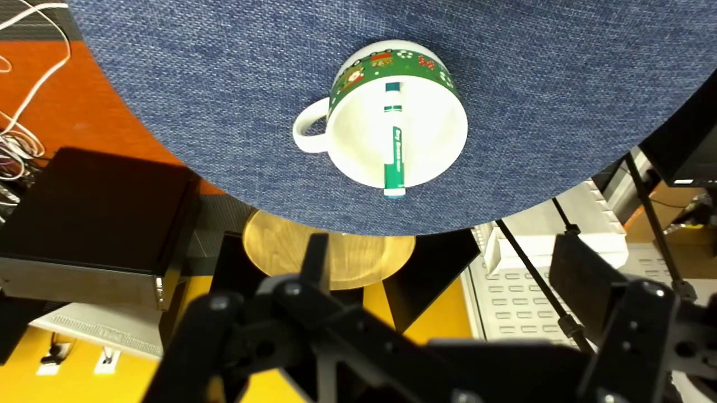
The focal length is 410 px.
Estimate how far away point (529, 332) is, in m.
1.475
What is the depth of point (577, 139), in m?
0.474
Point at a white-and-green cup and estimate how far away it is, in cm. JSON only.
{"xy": [448, 131], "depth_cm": 36.0}
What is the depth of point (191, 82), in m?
0.400
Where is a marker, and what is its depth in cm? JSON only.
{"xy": [395, 146], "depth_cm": 37.3}
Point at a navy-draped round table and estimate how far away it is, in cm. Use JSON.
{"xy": [224, 112], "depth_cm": 42.6}
